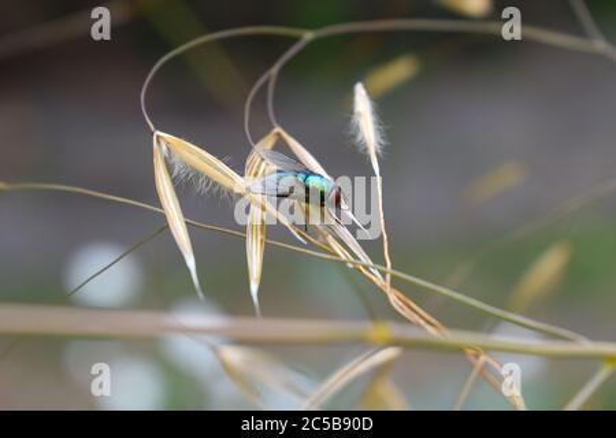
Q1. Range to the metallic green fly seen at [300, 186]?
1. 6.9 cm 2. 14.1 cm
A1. 2

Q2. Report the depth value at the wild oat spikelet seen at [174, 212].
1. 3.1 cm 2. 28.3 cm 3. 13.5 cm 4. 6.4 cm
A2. 3

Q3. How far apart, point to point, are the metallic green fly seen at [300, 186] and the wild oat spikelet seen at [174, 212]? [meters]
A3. 0.013 m

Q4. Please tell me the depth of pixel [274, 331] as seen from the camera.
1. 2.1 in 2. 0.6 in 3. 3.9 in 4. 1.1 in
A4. 3

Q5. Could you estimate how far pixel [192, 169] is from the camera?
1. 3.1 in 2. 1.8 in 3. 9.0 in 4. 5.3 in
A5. 4

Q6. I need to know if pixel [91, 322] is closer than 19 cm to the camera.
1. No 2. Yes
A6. 2

